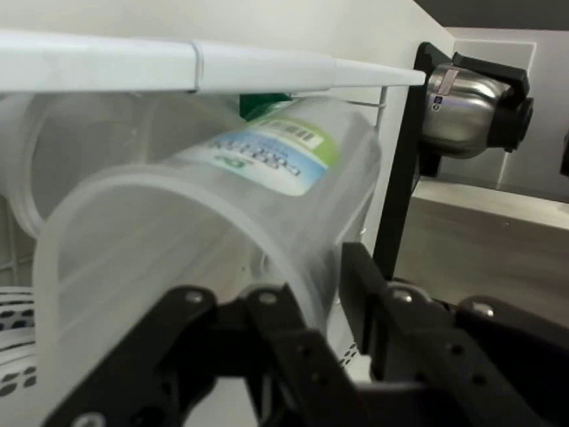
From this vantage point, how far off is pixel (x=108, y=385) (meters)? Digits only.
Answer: 0.09
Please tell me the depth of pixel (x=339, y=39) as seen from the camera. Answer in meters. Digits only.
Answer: 0.60
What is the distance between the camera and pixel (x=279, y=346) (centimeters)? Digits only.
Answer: 10
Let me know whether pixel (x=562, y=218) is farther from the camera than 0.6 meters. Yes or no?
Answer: Yes
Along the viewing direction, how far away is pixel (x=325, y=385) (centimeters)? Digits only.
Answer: 9
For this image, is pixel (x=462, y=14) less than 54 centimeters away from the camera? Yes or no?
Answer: No
